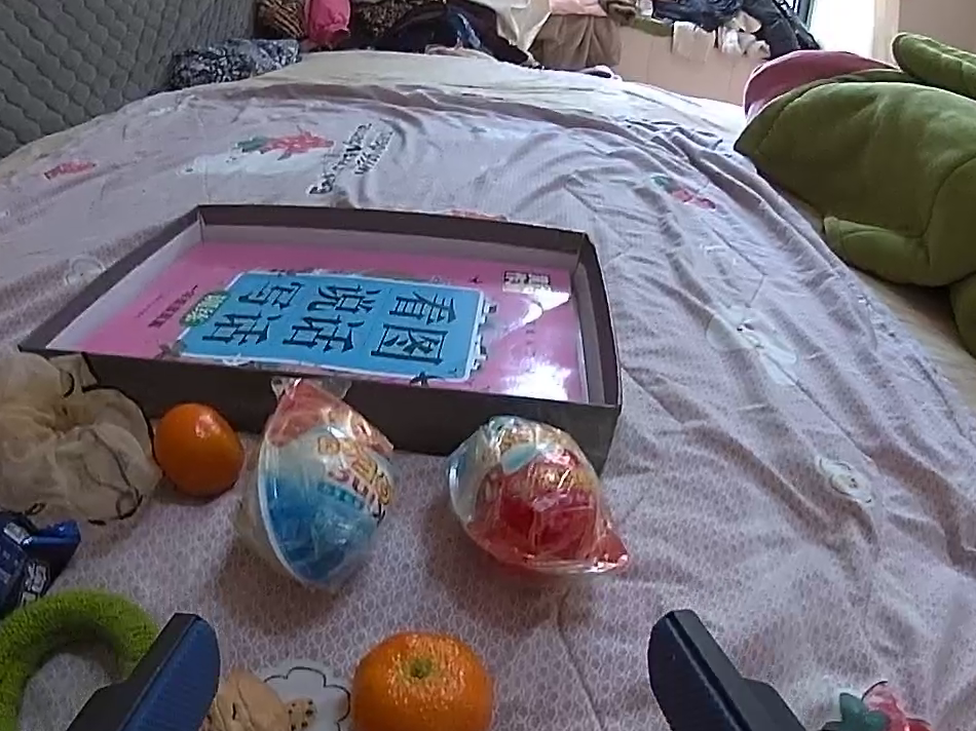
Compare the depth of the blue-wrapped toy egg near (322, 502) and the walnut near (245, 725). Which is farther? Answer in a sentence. Between the blue-wrapped toy egg near (322, 502) and the walnut near (245, 725), the object deeper in the scene is the blue-wrapped toy egg.
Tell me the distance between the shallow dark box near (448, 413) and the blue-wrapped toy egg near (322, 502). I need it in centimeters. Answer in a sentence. Measured in 3D, the distance from the shallow dark box near (448, 413) to the blue-wrapped toy egg near (322, 502) is 8.8 centimeters.
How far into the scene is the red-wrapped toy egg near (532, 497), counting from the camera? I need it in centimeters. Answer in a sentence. The red-wrapped toy egg near (532, 497) lies at roughly 19.4 centimeters from the camera.
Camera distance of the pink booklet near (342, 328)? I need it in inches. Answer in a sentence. Seen from the camera, the pink booklet near (342, 328) lies at a depth of 13.8 inches.
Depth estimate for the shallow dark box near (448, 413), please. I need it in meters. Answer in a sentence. Looking through the camera, the shallow dark box near (448, 413) is about 0.259 meters away.
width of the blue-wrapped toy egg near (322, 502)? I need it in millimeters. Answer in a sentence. Edge to edge, the blue-wrapped toy egg near (322, 502) spans 44 millimeters.
